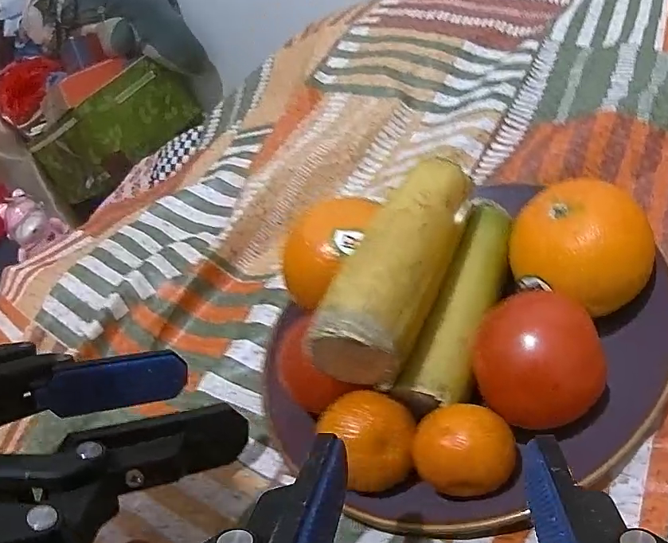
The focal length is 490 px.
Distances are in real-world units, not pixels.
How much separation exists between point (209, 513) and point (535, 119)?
32.5 cm

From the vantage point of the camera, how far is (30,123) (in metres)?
1.372

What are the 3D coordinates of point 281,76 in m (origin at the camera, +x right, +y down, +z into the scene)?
(-0.065, -0.217, 0.519)

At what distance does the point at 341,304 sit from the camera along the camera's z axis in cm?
16.0

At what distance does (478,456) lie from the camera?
0.142m

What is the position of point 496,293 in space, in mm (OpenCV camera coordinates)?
(68, 9, 199)

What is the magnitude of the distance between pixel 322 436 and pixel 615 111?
28.7 centimetres

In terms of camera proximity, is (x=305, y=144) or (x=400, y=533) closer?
(x=400, y=533)

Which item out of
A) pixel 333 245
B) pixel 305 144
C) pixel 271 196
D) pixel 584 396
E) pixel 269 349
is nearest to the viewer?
pixel 584 396

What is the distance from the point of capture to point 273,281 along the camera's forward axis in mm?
293

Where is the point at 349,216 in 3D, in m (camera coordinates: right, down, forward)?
(0.007, -0.025, 0.226)

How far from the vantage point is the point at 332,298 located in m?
0.165

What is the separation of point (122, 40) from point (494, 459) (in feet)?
5.314

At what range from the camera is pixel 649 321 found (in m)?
0.164

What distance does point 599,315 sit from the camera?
0.580ft

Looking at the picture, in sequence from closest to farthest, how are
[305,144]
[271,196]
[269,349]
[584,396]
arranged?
1. [584,396]
2. [269,349]
3. [271,196]
4. [305,144]

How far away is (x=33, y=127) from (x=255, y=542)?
172.0 cm

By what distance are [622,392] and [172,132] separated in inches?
64.03

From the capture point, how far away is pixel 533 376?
0.482 ft

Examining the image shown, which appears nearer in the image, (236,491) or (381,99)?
(236,491)

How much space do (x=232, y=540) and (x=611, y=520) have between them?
0.070m

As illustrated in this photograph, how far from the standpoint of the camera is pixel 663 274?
0.173 m

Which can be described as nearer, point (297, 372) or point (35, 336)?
point (297, 372)
